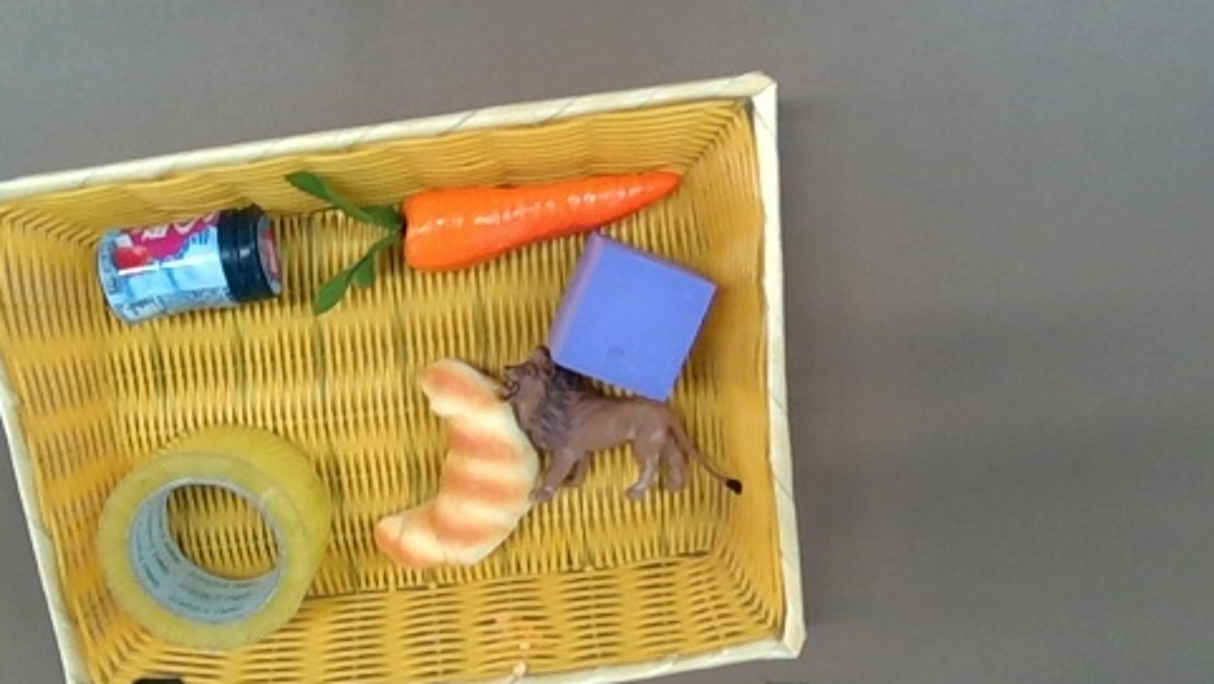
As a shutter curtain closes across the frame starting from the left, which is hidden last, the tape or the toy croissant?
the toy croissant
Suppose I flip the picture like a mirror. Where does the toy croissant land relative to the tape: right or left?
left
Photographed from the same distance, which would take up fewer pixels in the image, the purple block at 629,316 or the tape?
the purple block
If the arm's fingers were set just wide enough for the tape, would they be too wide for the purple block at 629,316?
yes
